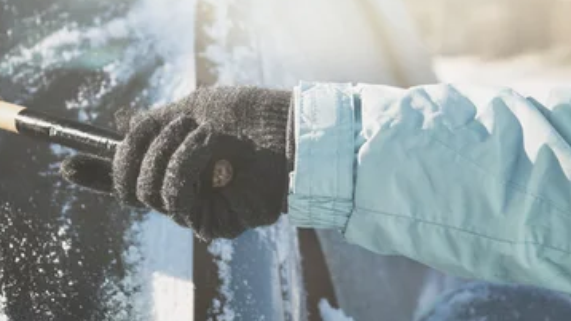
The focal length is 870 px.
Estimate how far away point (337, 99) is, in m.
0.614
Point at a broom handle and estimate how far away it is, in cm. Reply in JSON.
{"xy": [72, 134], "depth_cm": 63.8}
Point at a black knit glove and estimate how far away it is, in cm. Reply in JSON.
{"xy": [192, 158], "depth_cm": 57.9}
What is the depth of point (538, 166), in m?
0.581
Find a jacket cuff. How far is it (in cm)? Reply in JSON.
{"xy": [322, 155], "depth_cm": 59.9}
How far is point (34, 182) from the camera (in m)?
0.647
